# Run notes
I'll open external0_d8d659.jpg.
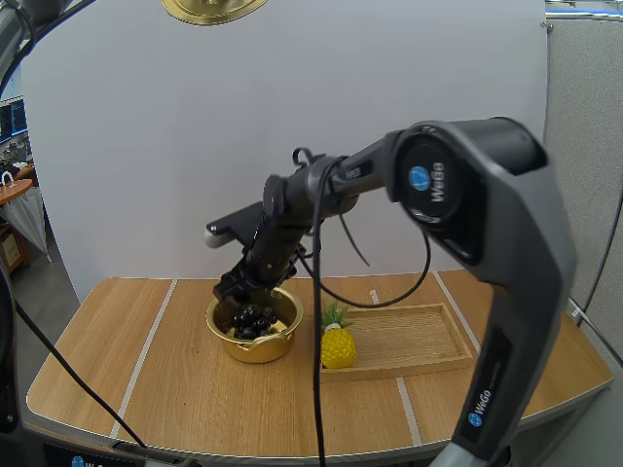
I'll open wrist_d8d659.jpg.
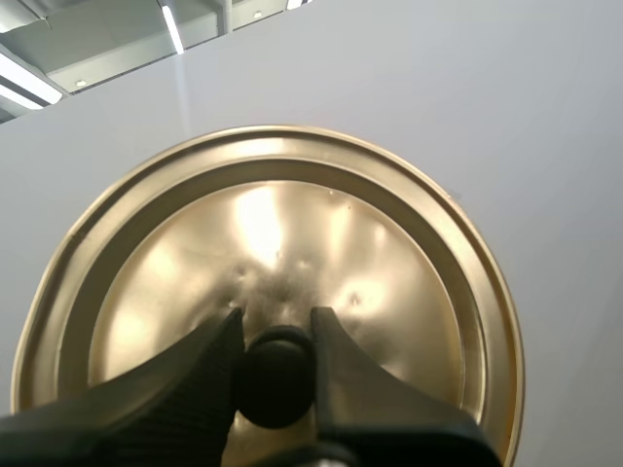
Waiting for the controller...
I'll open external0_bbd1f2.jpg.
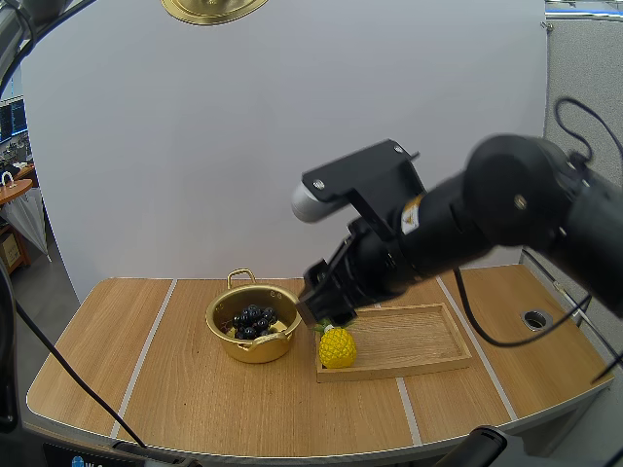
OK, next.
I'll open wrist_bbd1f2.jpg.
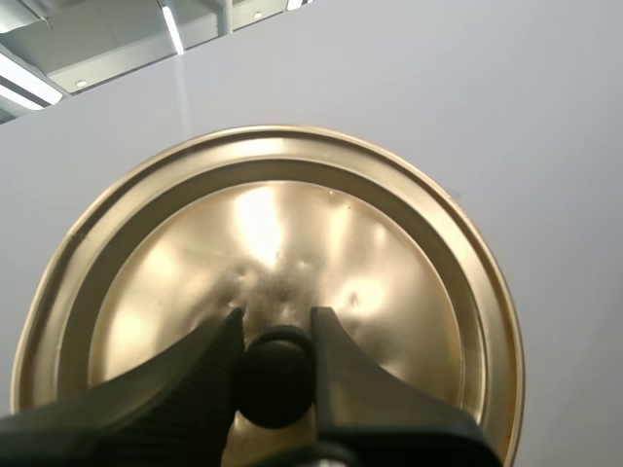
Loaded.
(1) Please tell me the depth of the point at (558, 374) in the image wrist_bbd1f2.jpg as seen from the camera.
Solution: Roughly 16.0 inches.
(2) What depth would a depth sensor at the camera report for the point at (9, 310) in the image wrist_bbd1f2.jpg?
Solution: Estimated at 13.0 inches.
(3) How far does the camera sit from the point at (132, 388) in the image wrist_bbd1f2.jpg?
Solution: It's roughly 2.8 inches from the lens.
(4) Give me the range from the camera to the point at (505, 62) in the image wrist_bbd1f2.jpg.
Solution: The camera is 15.2 inches from the point at (505, 62) in the image wrist_bbd1f2.jpg.
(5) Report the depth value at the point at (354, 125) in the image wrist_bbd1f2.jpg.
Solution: Somewhere near 14.5 inches.
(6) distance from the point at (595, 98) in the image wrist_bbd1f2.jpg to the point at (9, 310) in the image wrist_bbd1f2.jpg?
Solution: approx 23.8 inches
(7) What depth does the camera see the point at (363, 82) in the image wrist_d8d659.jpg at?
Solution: The camera is 12.9 inches from the point at (363, 82) in the image wrist_d8d659.jpg.
